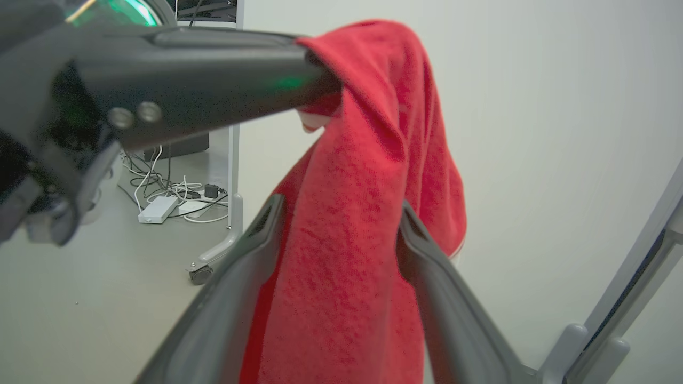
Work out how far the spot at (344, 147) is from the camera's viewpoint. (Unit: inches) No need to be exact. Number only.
3
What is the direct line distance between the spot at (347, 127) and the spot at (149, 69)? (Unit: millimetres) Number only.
46
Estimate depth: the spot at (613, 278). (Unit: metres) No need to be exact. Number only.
0.48
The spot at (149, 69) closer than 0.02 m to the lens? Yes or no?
No.
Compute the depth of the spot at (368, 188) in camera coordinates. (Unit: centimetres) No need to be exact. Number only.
7
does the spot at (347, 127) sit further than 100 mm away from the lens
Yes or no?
No.
